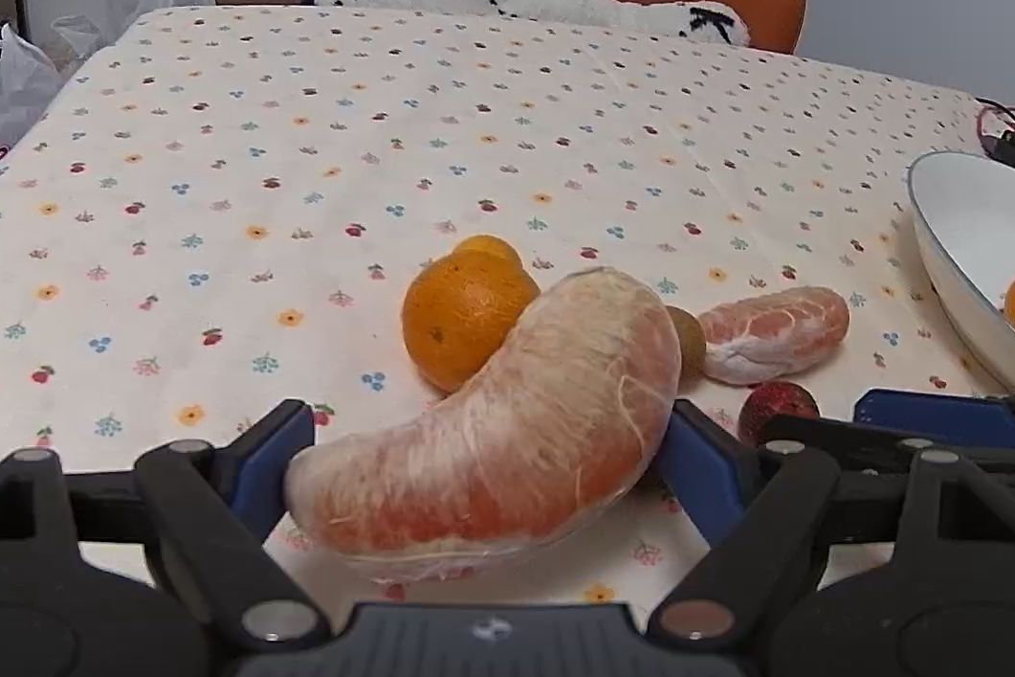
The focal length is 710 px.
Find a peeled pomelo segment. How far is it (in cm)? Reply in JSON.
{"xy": [559, 421], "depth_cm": 13.0}
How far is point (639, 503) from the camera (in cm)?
18.5
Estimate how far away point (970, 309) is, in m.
0.232
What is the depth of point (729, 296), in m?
0.264
